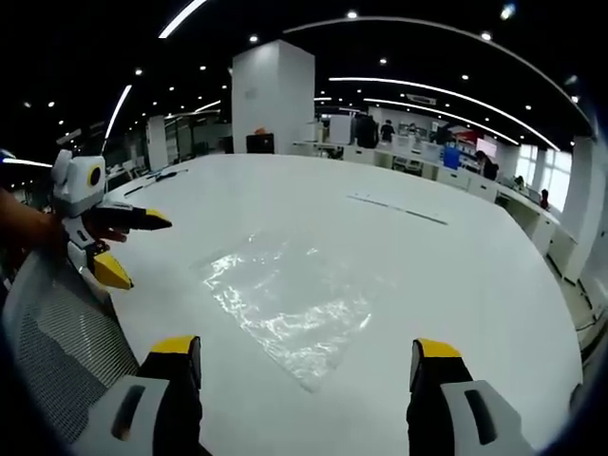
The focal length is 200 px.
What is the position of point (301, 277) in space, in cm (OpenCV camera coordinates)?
(-0.4, 4.8, 27.3)

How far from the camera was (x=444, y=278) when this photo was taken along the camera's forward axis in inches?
10.33

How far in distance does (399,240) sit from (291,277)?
22.8 cm

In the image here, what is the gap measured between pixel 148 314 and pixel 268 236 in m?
0.247

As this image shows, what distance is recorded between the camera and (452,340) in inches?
6.68

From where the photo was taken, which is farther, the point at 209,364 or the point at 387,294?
the point at 387,294

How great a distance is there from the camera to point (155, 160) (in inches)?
172.01

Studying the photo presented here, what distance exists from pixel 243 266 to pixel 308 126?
277.1 cm

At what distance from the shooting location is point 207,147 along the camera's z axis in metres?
4.708

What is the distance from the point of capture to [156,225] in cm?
25.3

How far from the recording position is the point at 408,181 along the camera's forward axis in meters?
0.804

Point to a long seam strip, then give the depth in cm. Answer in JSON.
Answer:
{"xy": [419, 216], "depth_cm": 47.0}

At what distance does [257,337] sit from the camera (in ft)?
0.624

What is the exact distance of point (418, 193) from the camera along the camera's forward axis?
2.146 feet

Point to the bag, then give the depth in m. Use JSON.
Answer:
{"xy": [285, 304], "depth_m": 0.231}

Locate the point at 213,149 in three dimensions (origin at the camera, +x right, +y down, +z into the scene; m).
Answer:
(-2.483, -2.556, 4.646)

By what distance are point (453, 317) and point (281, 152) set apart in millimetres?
2870

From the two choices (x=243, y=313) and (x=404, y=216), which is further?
(x=404, y=216)

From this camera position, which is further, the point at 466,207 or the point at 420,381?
the point at 466,207
